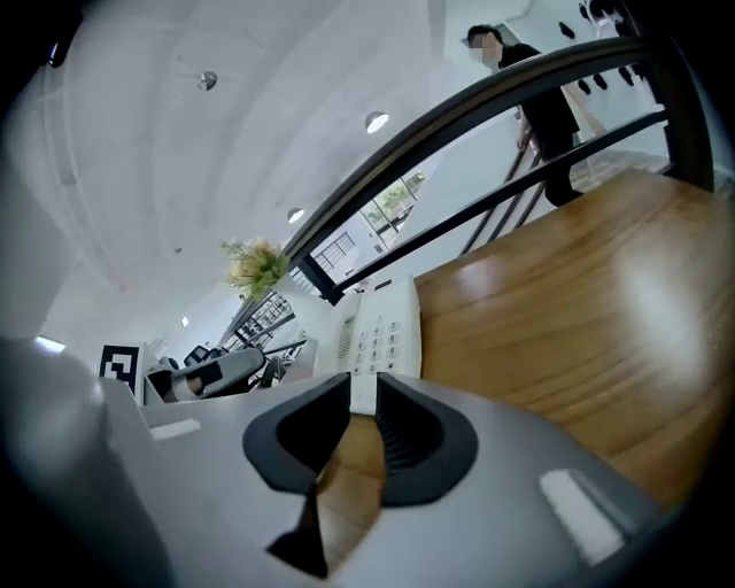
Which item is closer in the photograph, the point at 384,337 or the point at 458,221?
the point at 384,337

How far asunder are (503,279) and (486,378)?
19.2 cm

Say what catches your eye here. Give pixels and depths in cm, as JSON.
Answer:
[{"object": "telephone", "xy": [379, 332], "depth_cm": 31.2}]

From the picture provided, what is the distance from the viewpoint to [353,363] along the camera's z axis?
30.2 centimetres

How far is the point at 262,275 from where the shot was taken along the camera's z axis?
0.386m

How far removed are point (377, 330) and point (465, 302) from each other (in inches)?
6.94

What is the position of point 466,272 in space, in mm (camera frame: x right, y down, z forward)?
(231, -42, 369)

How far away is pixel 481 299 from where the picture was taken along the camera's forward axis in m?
0.280

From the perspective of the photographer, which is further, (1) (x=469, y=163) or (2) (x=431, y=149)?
(1) (x=469, y=163)

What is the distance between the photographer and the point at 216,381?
10.5cm

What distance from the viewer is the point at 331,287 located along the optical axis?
0.815 m

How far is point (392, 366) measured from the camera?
0.826ft

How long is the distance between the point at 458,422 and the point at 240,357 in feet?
0.524

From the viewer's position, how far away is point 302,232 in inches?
25.19

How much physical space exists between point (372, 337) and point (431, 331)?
0.111 metres

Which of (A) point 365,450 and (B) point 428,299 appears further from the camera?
(B) point 428,299

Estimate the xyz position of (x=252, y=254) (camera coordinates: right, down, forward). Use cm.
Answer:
(-28.3, -9.1, 37.8)

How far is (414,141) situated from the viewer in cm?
35.8
